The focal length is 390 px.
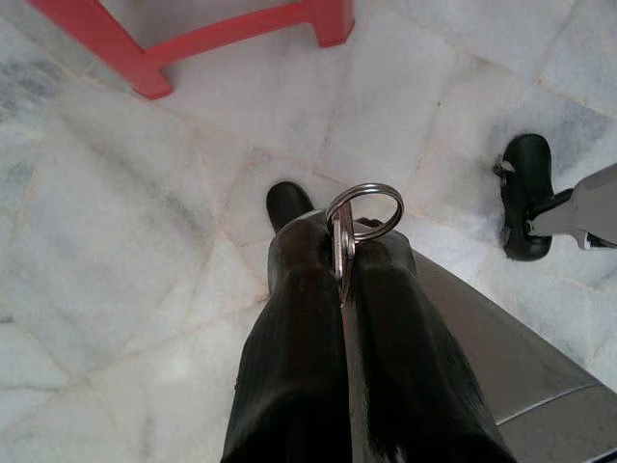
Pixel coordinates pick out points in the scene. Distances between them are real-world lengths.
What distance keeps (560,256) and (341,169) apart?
0.394 metres

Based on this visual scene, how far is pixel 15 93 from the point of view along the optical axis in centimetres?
61.2

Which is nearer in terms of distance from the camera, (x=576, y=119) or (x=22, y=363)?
(x=576, y=119)

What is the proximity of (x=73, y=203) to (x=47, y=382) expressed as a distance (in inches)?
13.40

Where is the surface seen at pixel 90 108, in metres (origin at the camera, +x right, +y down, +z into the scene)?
(-0.349, -0.193, 0.614)

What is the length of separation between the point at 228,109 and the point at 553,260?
0.588 m

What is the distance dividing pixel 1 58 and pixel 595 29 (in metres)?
0.910

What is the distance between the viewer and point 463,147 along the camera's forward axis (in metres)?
0.623

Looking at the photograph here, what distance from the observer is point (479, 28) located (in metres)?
0.594

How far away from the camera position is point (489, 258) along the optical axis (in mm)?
654

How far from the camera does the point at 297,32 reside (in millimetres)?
594

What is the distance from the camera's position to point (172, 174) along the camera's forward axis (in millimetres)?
632

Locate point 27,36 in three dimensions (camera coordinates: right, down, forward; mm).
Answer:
(-434, -297, 595)

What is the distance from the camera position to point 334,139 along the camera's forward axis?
24.47 inches

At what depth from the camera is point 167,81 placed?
0.576 metres

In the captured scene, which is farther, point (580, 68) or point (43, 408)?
point (43, 408)
